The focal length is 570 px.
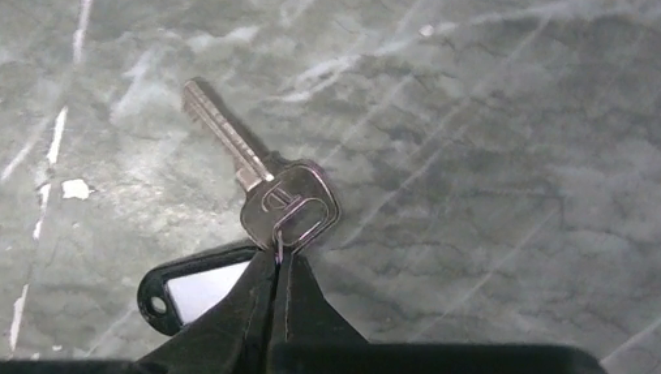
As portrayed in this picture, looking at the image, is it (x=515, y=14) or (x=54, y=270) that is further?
(x=54, y=270)

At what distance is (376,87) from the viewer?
5.64 inches

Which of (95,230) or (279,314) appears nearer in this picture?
(279,314)

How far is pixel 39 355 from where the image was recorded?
17.5cm

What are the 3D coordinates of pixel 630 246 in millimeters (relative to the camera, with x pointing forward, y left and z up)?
(149, -77, -16)

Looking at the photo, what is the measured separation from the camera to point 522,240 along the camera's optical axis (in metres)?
0.151

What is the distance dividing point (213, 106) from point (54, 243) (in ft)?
0.215

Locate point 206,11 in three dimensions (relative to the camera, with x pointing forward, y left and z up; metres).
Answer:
(0.142, 0.031, 0.044)

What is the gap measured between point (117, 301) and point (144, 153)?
4.8 cm

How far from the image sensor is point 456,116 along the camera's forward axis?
14.3 centimetres

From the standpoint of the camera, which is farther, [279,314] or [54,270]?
[54,270]

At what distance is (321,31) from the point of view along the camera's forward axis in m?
0.141

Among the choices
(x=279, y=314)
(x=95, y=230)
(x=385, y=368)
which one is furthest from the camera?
(x=95, y=230)

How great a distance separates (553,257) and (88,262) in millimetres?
131

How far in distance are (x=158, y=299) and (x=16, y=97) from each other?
0.227 feet

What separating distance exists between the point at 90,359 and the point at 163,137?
0.252 feet

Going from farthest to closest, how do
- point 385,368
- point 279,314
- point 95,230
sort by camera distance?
1. point 95,230
2. point 279,314
3. point 385,368

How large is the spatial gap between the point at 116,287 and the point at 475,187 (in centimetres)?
10.7

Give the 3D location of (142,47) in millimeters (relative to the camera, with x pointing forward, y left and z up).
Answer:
(146, 49, 36)

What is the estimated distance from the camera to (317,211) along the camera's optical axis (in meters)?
0.152

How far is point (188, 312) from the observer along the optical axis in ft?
0.537

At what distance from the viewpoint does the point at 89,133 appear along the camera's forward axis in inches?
6.04

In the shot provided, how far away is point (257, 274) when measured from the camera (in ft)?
0.400
